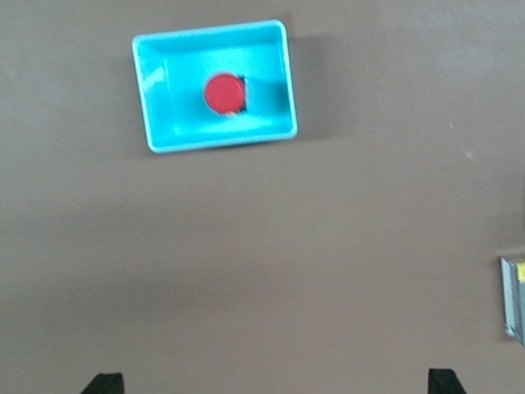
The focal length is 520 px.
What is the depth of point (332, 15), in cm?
54.4
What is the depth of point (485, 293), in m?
0.594
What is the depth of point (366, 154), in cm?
56.7
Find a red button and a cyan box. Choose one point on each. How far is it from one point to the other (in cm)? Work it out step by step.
Red button: at (224, 94), depth ≈ 47.9 cm
Cyan box: at (157, 90), depth ≈ 51.8 cm
Offset across the image ≈ 7.6 cm
Depth offset = 51.8 - 47.9 = 3.9 cm
Distance = √(offset across the image² + depth offset²) = √(7.6² + 3.9²) = 8.5 cm
